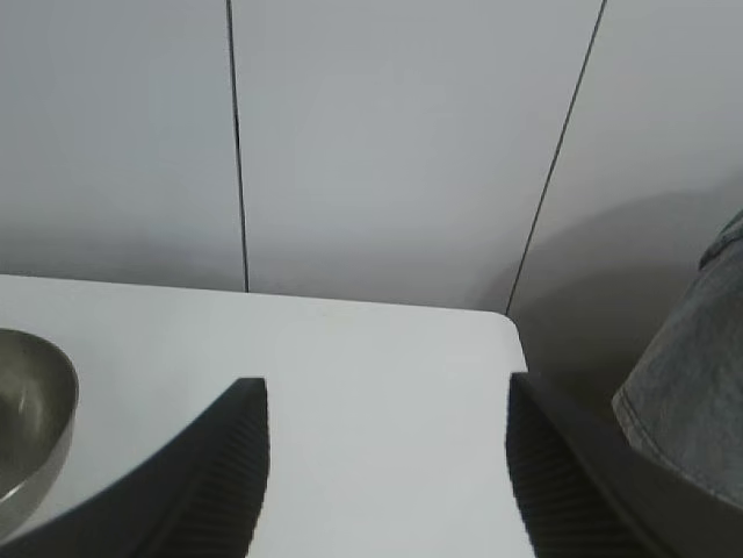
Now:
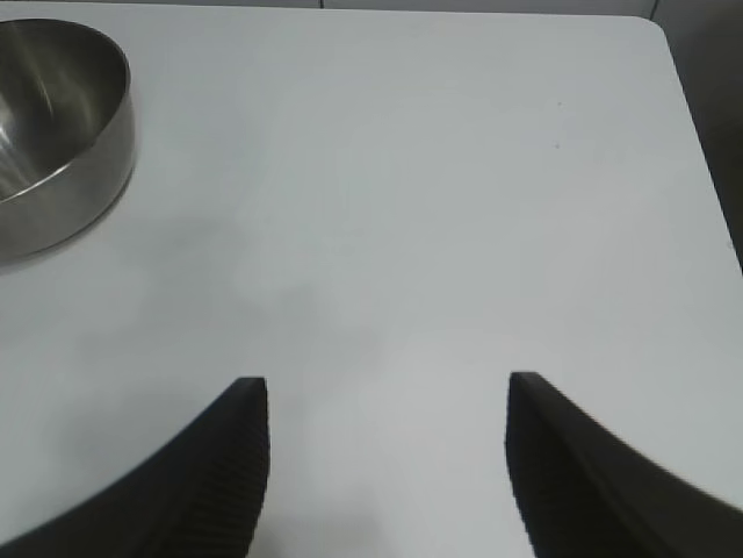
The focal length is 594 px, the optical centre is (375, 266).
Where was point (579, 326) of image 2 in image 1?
out of view
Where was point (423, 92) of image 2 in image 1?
[326, 381]
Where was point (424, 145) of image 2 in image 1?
[326, 436]
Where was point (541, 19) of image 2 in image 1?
[422, 311]
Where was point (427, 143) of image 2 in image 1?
[329, 434]
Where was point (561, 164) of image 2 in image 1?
[438, 456]
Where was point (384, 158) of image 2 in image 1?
[292, 450]
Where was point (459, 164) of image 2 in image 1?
[355, 456]
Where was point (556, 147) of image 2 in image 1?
[434, 438]
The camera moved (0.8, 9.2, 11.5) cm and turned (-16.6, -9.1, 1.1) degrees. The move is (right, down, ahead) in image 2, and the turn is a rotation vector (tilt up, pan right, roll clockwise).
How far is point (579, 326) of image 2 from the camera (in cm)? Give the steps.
Match in image 1: out of view, so can't triangulate
Depth ≈ 37.5 cm
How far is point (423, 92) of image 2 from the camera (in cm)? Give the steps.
Match in image 1: (326, 381)
Lens distortion: small
Without the rotation = (326, 381) rotated by (16.6, 9.1, -1.1) degrees = (422, 207)
Shift in y = 207 - 92 = 115 px
Pixels from centre = 207 - 266 = -59 px
Depth = (focal length × move down - pixels from centre × move ahead) / shift = (594 × 9.2 - (-59) × 11.5) / 115 = (5464.8 - (-678.5)) / 115 = 6143.3 / 115 = 53.4 cm
